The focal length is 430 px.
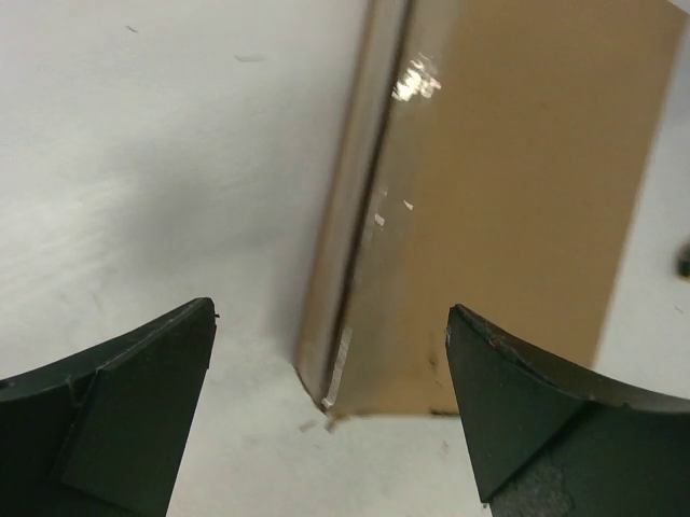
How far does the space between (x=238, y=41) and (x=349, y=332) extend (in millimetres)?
164

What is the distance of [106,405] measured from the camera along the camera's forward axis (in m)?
0.083

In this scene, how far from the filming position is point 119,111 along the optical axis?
0.684 ft

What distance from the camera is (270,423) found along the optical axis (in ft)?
0.865

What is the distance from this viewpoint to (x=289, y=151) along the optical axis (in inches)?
9.58

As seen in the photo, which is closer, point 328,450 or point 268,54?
point 268,54

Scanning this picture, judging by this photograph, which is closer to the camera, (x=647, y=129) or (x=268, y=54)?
(x=268, y=54)

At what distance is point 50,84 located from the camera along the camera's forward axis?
19.6 cm

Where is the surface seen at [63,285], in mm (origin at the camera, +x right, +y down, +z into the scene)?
(-140, 11, 210)

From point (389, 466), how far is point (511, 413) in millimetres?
241

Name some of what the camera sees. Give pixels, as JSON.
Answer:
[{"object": "express box", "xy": [507, 183]}]

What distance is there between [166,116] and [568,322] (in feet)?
0.883

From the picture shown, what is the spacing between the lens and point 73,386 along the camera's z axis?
0.244ft

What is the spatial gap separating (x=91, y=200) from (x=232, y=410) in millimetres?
141

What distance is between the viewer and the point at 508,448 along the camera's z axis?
0.306 feet

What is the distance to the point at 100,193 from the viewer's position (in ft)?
0.691

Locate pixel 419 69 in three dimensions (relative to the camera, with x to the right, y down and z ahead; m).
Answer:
(0.037, -0.093, 0.203)

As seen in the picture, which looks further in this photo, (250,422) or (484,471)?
(250,422)
